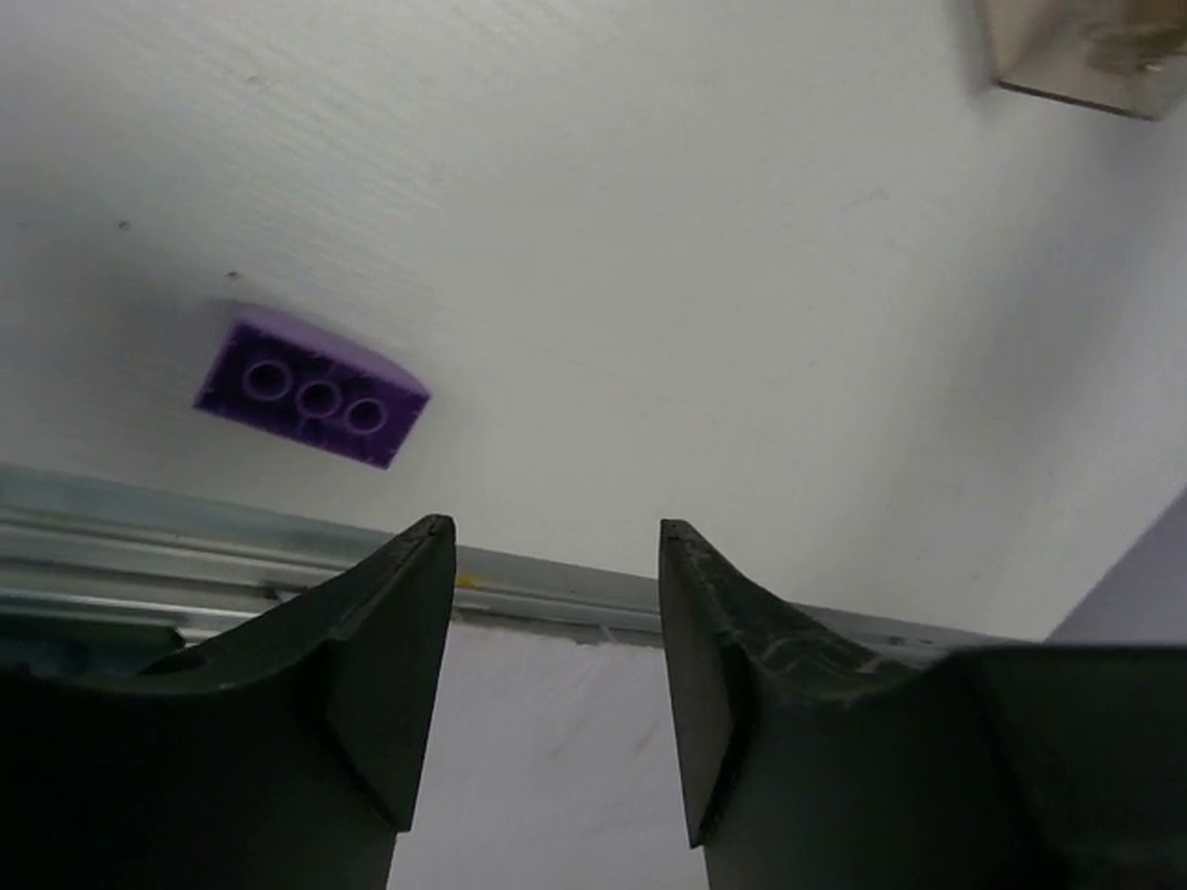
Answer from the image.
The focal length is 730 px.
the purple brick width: 3.5 centimetres
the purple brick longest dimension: 6.2 centimetres
